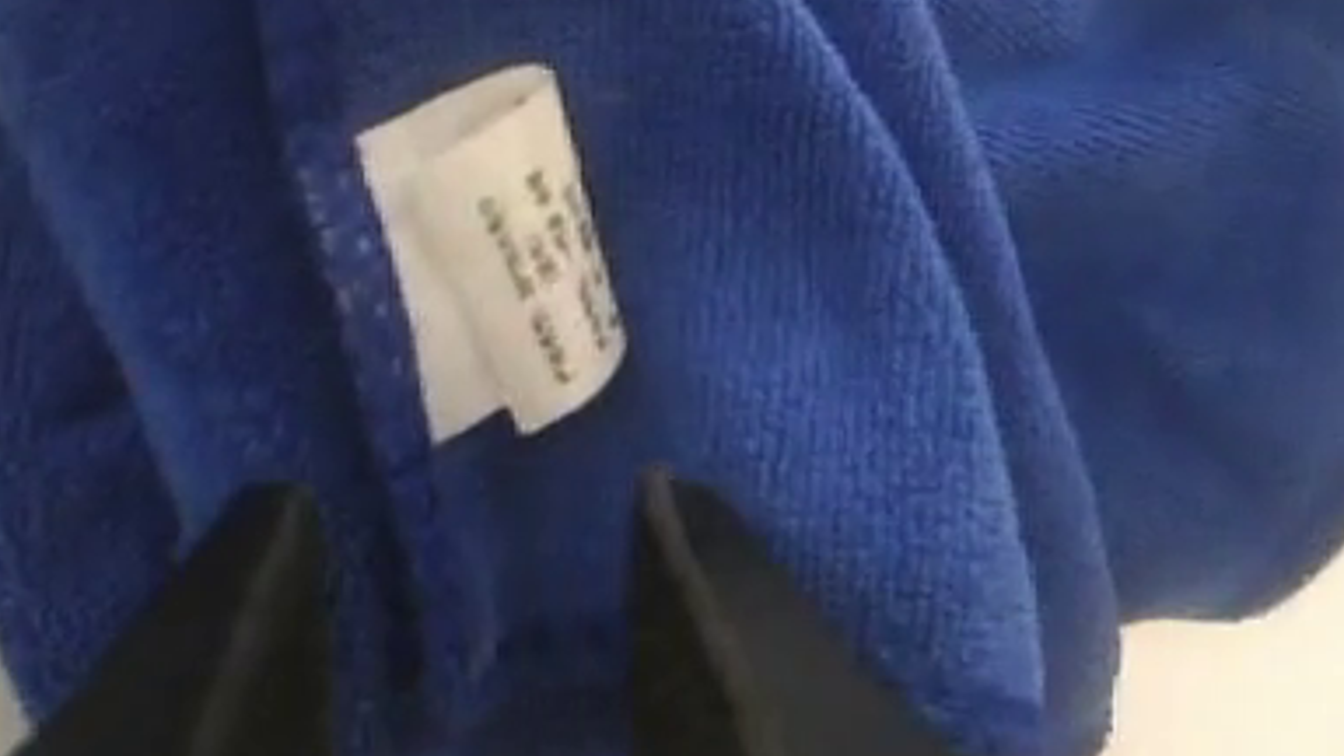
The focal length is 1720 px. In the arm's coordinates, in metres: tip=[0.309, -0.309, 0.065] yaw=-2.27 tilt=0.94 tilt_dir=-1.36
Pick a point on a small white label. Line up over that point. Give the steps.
Small white label: pixel (512, 246)
Going straight down, the gripper lands at: (343, 619)
Gap right in the picture ≈ 0.005 m
Gap up in the picture ≈ 0.028 m
Picture right, in the arm's axes = (cos(yaw), sin(yaw)) = (cos(-2.27), sin(-2.27)) = (-0.644, -0.765)
Picture up, in the arm's axes = (-sin(yaw), cos(yaw)) = (0.765, -0.644)
Move = gap right · picture right + gap up · picture up = 0.005 · (-0.644, -0.765) + 0.028 · (0.765, -0.644) = (0.018, -0.022) m
Goal = tip + move = (0.309, -0.309) + (0.018, -0.022) = (0.327, -0.331) m
Length of the move = √(0.018² + (-0.022)²) = 0.028 m
Already lined up (within 0.02 m)? 0.028 ≥ 0.02, so no
